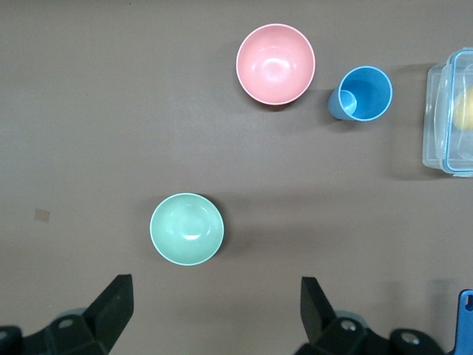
(1) Quick check: the green bowl located at (186, 225) wider than 10 cm?
Solution: yep
(2) Measure the straight-line distance from the green bowl located at (186, 225) to the pink bowl located at (275, 57). (in centimeters)
Solution: about 36.3 cm
(3) Can you estimate how wide the pink bowl located at (275, 57) actually is, in centimeters?
Solution: about 13.6 cm
(4) What is the distance between the camera and the pink bowl located at (275, 57), in centimeters?
Solution: about 52.3 cm
